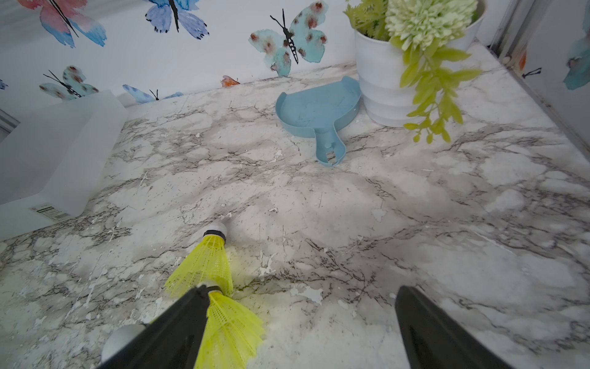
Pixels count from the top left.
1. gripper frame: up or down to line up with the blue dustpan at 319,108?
up
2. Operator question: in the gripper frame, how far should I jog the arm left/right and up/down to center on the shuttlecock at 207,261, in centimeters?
left by 8.5 centimeters, down by 6.1 centimeters
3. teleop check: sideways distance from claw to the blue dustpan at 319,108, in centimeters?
right by 3.5 centimeters
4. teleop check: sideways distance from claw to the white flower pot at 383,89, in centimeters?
right by 10.1 centimeters
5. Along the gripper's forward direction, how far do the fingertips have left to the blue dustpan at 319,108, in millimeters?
around 294 millimeters
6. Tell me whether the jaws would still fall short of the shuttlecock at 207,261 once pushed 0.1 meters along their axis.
no
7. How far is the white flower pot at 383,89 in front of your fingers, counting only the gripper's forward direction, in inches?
around 8.0 inches
